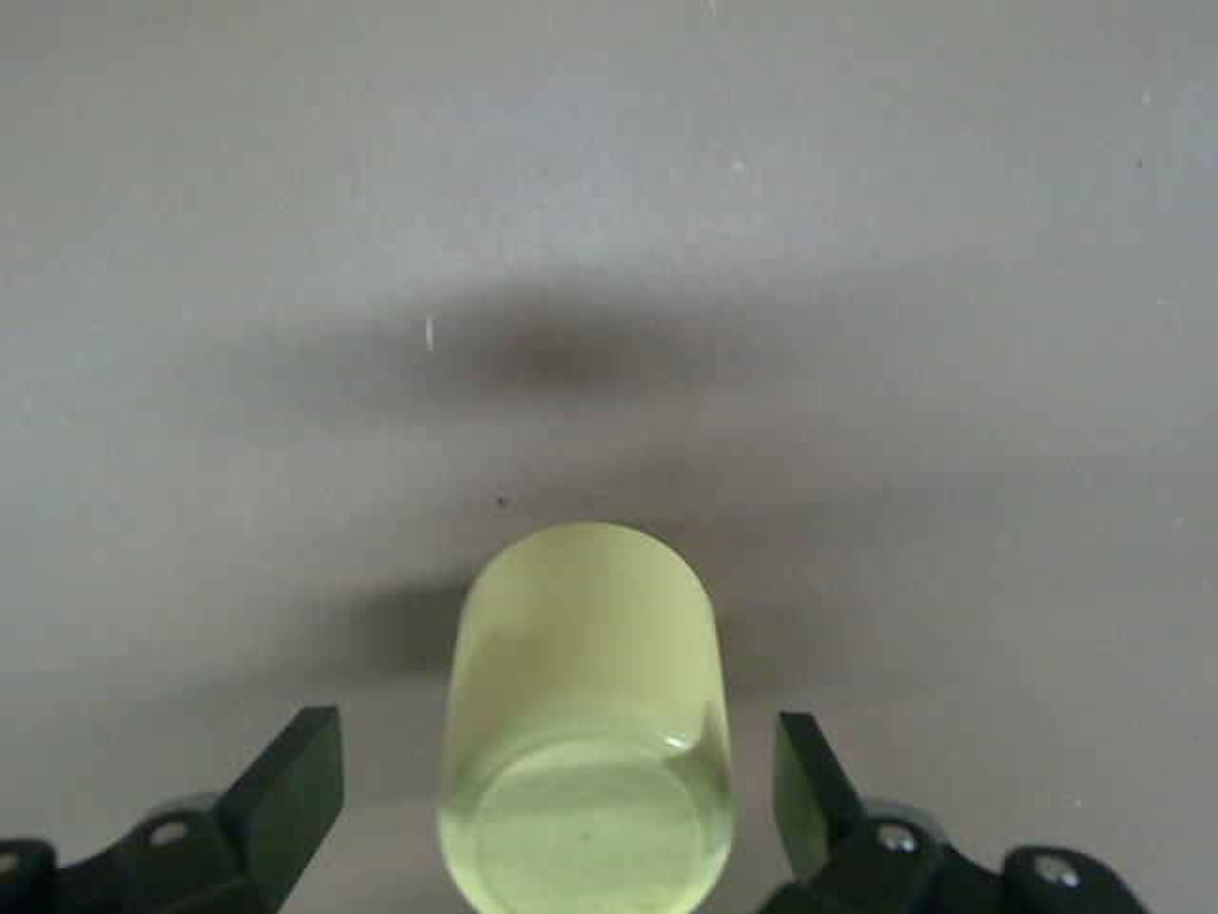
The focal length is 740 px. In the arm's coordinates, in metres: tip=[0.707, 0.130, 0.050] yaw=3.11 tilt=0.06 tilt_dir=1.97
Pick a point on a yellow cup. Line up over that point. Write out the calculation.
Yellow cup: at (585, 800)
Where the gripper would land: (565, 728)
Error right in the image ~ 0.005 m
Error up in the image ~ 0.005 m, after correcting for the viewing angle (in raw pixels, the point is below the landing spot)
Image right, in the arm's axes = (cos(yaw), sin(yaw)) = (cos(3.11), sin(3.11)) = (-1.000, 0.032)
Image up, in the arm's axes = (-sin(yaw), cos(yaw)) = (-0.032, -1.000)
Move = error right * image right + error up * image up = 0.005 * (-1.000, 0.032) + 0.005 * (-0.032, -1.000) = (-0.005, -0.005) m
Target = tip + move = (0.707, 0.130) + (-0.005, -0.005) = (0.702, 0.125) m
Distance to move = sqrt((-0.005)**2 + (-0.005)**2) = 0.007 m
Lined up before moving (within 0.02 m)? 0.007 < 0.02, so yes
